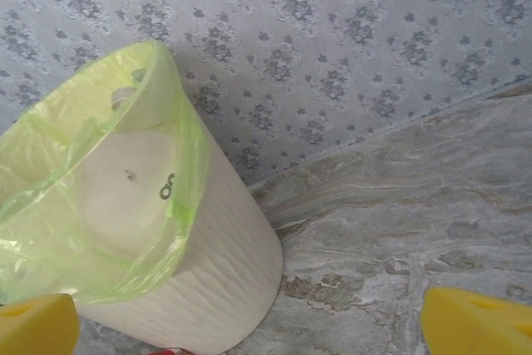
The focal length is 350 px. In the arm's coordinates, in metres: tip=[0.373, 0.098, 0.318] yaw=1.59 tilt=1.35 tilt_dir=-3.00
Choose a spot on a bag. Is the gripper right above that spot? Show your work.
Bag: pixel (77, 205)
Spot straight below the gripper: below the picture
Gap right in the picture ≈ -0.138 m
Gap up in the picture ≈ 0.120 m
Picture right, in the arm's axes = (cos(yaw), sin(yaw)) = (cos(1.59), sin(1.59)) = (-0.019, 1.000)
Picture up, in the arm's axes = (-sin(yaw), cos(yaw)) = (-1.000, -0.019)
Move = gap right × picture right + gap up × picture up = -0.138 × (-0.019, 1.000) + 0.120 × (-1.000, -0.019) = (-0.117, -0.140) m
Goal = tip + move = (0.373, 0.098) + (-0.117, -0.140) = (0.256, -0.042) m
Length of the move = √((-0.117)² + (-0.140)²) = 0.182 m
Lined up (within 0.02 m)? 0.182 ≥ 0.02, so no
